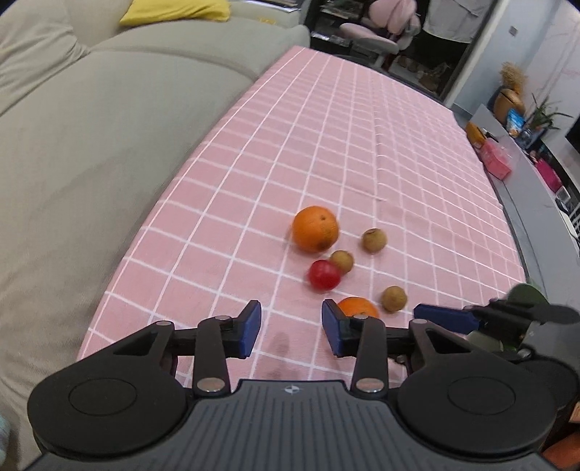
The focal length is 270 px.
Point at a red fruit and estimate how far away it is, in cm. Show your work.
Pixel: (323, 274)
Edges: (309, 269), (338, 283)
Span in pixels = sqrt((338 - 309)^2 + (283 - 269)^2) = 32 px
Real span ≈ 3.0 cm
Depth = focal length * real span / span in pixels = 270 * 3.0 / 32 = 25.3 cm
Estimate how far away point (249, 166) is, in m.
0.33
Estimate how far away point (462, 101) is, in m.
2.13
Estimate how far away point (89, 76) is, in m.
0.37
